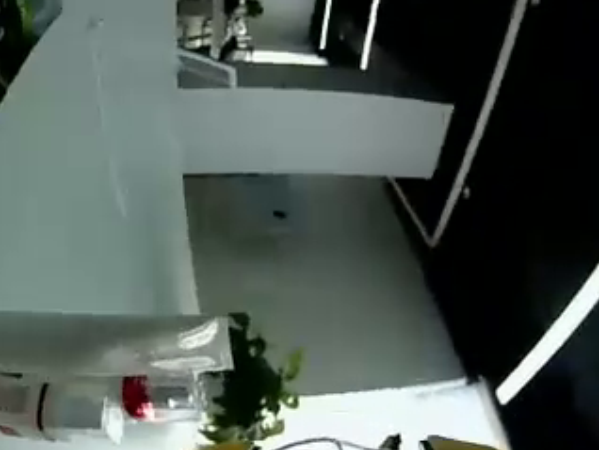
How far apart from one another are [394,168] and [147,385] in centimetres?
332.0

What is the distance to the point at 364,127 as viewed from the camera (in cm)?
305.8

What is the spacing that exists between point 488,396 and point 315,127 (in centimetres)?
250.3

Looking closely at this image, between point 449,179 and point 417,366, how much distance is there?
163.4 cm

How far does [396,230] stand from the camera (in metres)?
3.83

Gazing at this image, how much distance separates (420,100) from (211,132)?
1.64 meters

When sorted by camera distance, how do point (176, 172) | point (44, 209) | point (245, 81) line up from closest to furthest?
1. point (44, 209)
2. point (176, 172)
3. point (245, 81)

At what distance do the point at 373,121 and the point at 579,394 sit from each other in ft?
8.24

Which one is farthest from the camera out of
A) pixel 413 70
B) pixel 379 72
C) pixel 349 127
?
pixel 413 70

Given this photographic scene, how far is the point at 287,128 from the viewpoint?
3000 millimetres

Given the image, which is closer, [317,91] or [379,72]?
[317,91]

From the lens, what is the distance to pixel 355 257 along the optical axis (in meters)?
3.49

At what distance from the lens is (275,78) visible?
2923 millimetres

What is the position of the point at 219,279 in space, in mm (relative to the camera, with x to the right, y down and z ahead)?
(-641, 425, 3115)

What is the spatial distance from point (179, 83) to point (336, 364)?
2322mm

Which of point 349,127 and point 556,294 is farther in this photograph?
point 349,127

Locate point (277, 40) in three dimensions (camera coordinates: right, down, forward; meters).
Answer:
(-0.371, -2.737, 5.478)

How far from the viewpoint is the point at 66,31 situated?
333mm

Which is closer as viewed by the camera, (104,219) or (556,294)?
(104,219)

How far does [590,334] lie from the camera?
1.90 metres

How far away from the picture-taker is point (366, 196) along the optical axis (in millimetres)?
4107

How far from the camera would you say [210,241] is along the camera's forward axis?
11.041ft

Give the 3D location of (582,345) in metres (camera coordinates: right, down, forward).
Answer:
(1.763, 0.729, 1.950)
